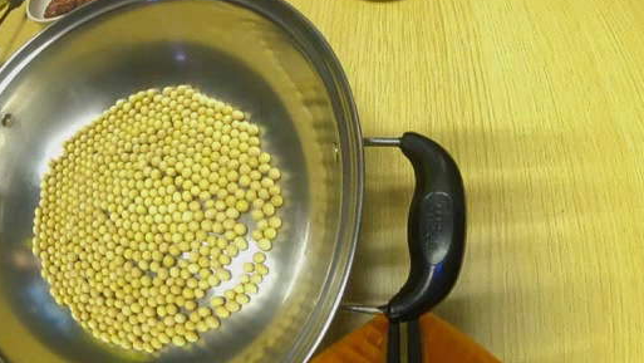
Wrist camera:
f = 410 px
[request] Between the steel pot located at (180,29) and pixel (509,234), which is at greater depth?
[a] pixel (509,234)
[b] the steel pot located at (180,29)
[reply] [b] the steel pot located at (180,29)
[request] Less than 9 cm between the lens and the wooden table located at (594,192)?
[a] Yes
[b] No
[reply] [b] No
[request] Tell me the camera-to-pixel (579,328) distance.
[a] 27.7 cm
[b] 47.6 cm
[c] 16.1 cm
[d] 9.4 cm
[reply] [c] 16.1 cm
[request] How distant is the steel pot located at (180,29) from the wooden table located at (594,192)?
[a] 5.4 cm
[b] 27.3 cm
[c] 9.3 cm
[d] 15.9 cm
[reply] [b] 27.3 cm
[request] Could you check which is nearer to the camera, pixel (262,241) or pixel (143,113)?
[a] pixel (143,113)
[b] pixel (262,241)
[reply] [b] pixel (262,241)
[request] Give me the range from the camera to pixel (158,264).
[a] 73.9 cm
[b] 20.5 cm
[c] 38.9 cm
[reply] [b] 20.5 cm
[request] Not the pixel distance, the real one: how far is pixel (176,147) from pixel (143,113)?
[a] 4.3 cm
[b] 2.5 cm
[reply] [a] 4.3 cm
